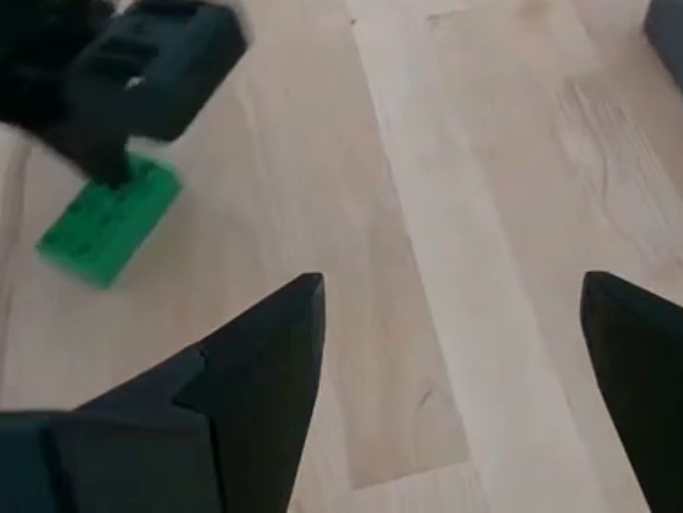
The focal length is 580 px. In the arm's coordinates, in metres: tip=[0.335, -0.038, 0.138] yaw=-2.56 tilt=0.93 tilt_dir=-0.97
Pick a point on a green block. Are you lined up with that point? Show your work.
Green block: pixel (93, 240)
Spot straight below the gripper: (426, 436)
Gap right in the picture ≈ -0.142 m
Gap up in the picture ≈ 0.073 m
Picture right, in the arm's axes = (cos(yaw), sin(yaw)) = (cos(-2.56), sin(-2.56)) = (-0.836, -0.549)
Picture up, in the arm's axes = (-sin(yaw), cos(yaw)) = (0.549, -0.836)
Move = gap right · picture right + gap up · picture up = -0.142 · (-0.836, -0.549) + 0.073 · (0.549, -0.836) = (0.159, 0.017) m
New position = tip + move = (0.335, -0.038) + (0.159, 0.017) = (0.494, -0.021) m
Distance to move = √(0.159² + 0.017²) = 0.160 m
Lined up (within 0.02 m)? 0.160 ≥ 0.02, so no
